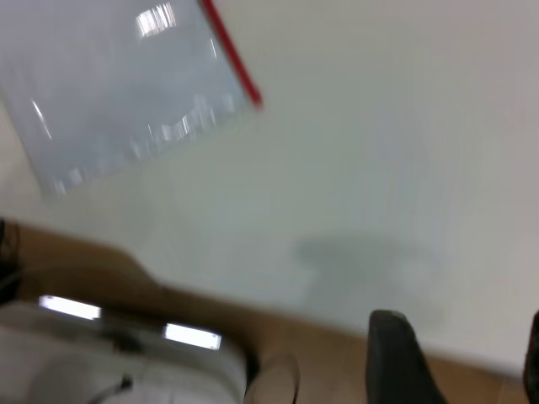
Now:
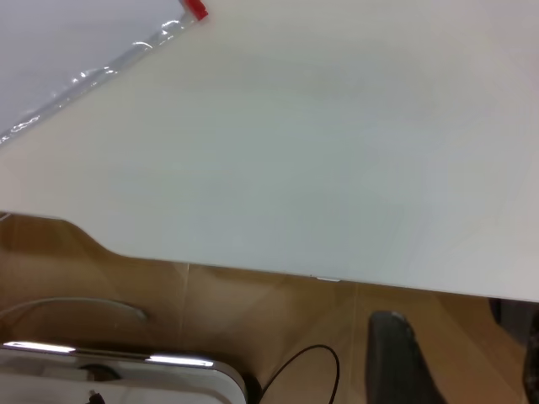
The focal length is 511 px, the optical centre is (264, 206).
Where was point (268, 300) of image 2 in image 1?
hidden
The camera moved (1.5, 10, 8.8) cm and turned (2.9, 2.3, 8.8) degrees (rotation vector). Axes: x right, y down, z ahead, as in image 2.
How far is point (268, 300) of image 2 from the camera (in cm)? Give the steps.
Match in image 1: hidden, so can't triangulate
Estimated depth ≈ 114.4 cm
